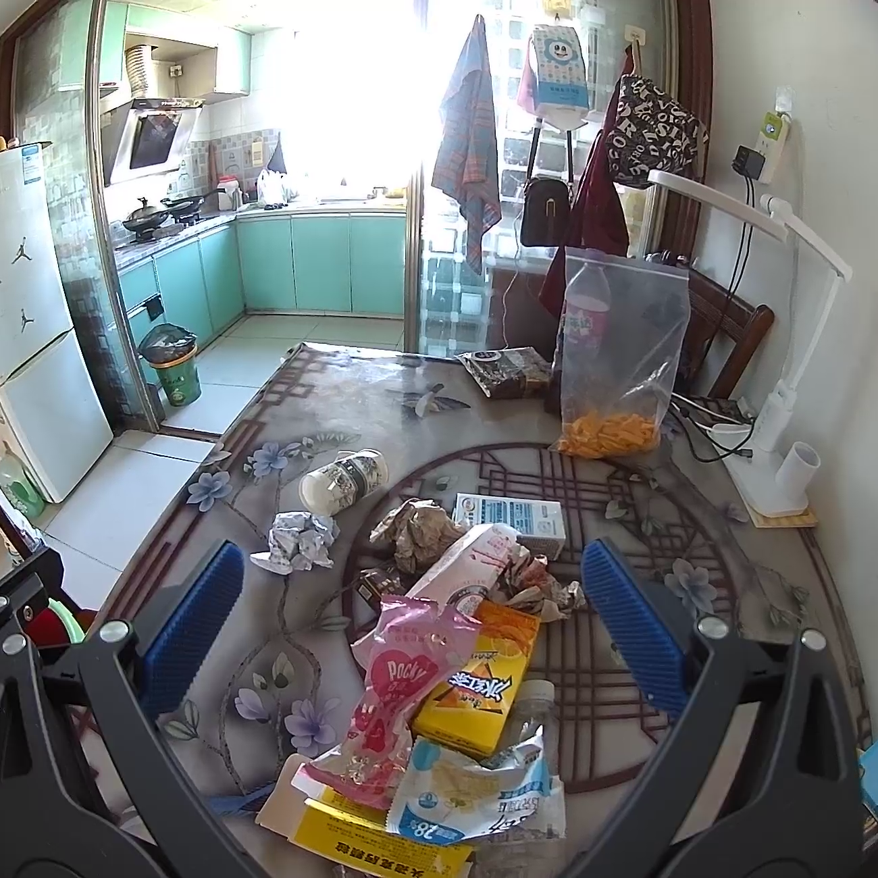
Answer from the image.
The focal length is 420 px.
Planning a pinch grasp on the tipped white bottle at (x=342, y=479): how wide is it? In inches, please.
2.0
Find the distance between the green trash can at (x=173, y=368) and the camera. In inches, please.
69.8
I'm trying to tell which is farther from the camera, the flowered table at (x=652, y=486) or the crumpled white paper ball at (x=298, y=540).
flowered table
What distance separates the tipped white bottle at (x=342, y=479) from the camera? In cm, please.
42.6
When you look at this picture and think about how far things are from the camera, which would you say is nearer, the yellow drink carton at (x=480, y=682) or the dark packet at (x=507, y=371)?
yellow drink carton
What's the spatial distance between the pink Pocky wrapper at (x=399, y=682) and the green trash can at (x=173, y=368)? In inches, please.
78.0
